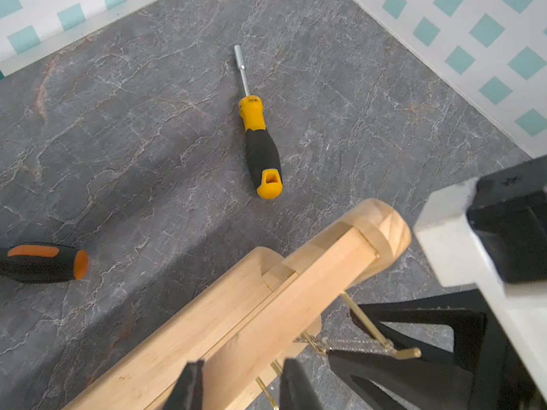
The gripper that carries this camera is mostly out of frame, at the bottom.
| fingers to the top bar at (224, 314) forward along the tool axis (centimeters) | 15.7 |
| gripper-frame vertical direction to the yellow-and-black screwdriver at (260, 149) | down |
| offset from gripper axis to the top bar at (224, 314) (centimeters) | 1.3 left, then 13.4 down |
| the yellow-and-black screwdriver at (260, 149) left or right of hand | right |
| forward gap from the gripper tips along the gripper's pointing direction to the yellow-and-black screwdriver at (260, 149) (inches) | 10.3 |
